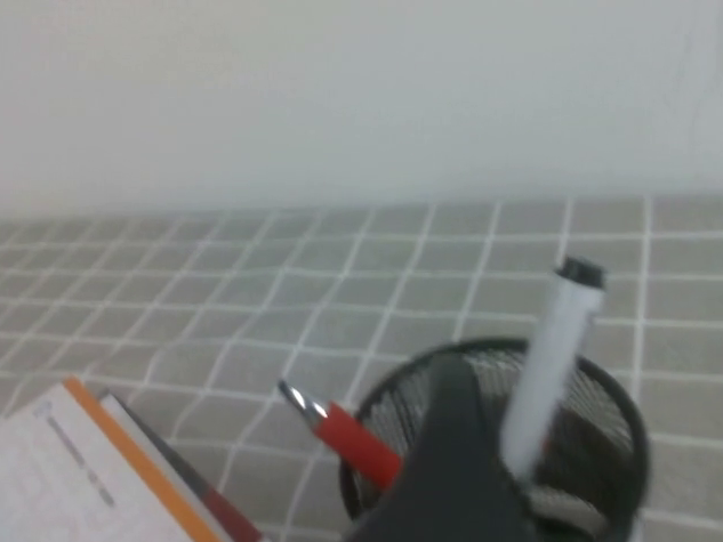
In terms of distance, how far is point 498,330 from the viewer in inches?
15.93

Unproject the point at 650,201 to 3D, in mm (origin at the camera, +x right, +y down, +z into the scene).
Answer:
(195, -47, 473)

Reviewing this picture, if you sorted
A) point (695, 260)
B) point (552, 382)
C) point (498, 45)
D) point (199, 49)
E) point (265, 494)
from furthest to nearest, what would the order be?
point (199, 49), point (498, 45), point (695, 260), point (265, 494), point (552, 382)

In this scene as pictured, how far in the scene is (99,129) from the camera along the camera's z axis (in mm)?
608

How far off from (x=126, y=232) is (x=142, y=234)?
0.075 ft

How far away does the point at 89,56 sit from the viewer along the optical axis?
56.1 centimetres

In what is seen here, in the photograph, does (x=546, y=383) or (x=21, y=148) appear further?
(x=21, y=148)

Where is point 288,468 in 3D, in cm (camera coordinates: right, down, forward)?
(-3.8, 10.2, 35.5)

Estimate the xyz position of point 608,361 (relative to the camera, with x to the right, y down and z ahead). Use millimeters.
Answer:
(129, 47, 365)

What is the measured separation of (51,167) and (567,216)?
0.472 metres

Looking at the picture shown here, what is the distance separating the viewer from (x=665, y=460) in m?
0.307

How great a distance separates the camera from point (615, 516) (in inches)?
7.63

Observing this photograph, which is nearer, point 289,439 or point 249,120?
point 289,439

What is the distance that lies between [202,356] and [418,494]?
38.4 centimetres

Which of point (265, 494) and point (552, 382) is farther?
point (265, 494)

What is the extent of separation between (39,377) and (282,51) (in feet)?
0.936

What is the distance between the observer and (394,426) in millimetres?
251

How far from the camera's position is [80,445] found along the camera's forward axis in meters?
0.357

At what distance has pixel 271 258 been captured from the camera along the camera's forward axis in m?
0.528

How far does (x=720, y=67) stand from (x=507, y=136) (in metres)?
0.135

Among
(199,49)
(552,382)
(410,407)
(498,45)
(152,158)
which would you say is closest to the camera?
(552,382)

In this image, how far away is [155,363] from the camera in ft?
1.476

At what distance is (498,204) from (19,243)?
46.6cm
